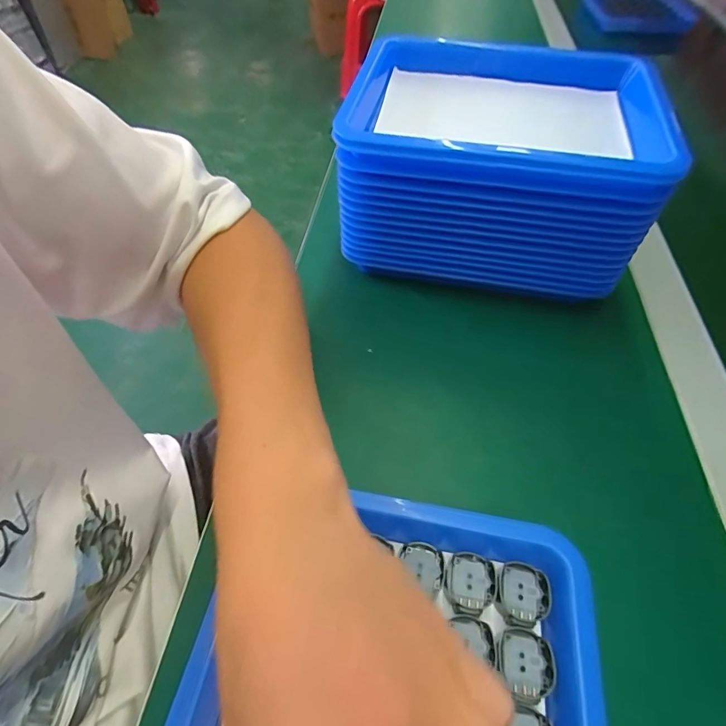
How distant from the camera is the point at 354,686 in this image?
12.9 cm

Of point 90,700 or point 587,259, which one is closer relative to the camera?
point 90,700

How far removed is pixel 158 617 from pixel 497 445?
0.281m

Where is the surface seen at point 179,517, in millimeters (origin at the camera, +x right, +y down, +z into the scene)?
(-143, 120, 344)

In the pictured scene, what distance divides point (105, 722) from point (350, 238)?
0.347 metres

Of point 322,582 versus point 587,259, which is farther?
point 587,259

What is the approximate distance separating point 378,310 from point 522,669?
10.35 inches

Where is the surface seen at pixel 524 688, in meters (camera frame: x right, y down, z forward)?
(0.072, 0.145, 0.196)

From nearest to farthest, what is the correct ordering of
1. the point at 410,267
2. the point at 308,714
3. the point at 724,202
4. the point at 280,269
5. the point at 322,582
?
the point at 308,714, the point at 322,582, the point at 280,269, the point at 410,267, the point at 724,202

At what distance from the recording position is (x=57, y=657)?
0.802ft

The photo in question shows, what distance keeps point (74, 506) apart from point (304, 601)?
184 mm

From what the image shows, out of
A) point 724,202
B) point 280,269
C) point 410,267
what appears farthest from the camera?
point 724,202

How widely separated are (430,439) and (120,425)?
0.802 feet

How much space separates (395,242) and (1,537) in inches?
11.52

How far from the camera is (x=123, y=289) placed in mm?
251

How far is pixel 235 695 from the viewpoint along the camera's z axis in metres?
0.143

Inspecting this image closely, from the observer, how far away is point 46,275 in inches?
8.82

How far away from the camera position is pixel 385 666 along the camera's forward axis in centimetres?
13.5

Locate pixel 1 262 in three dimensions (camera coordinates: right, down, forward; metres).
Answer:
(-0.160, -0.045, 0.196)

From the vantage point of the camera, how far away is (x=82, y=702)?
24.0 centimetres

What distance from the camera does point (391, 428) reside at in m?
0.400

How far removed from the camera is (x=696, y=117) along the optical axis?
1.024 metres

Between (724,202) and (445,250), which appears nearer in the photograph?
(445,250)
